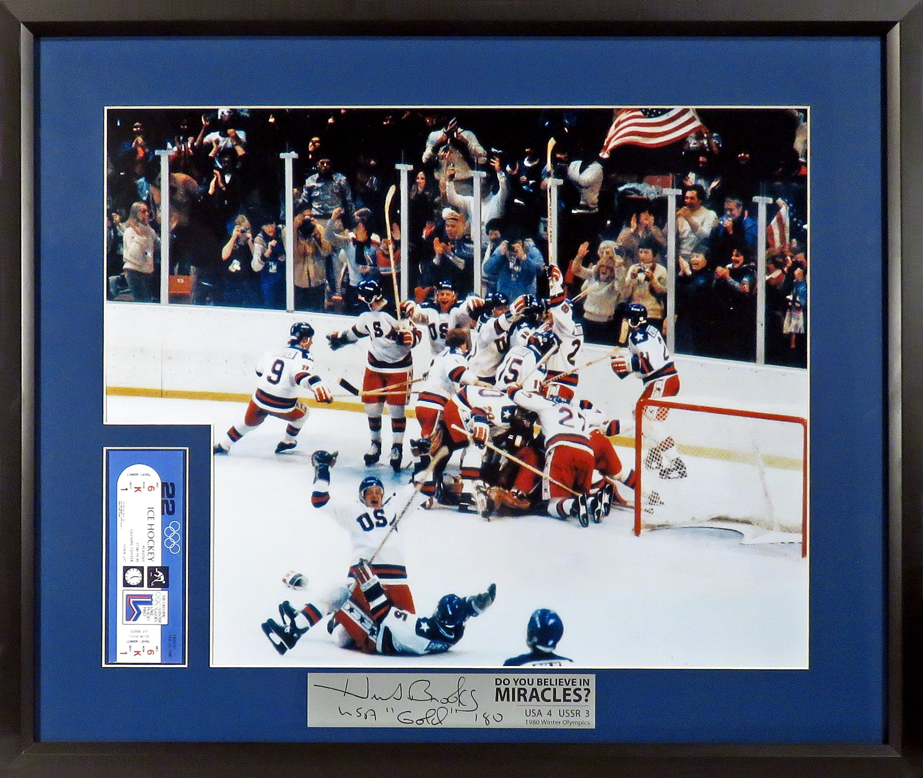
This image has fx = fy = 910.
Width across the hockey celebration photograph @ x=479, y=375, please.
About 524 millimeters.
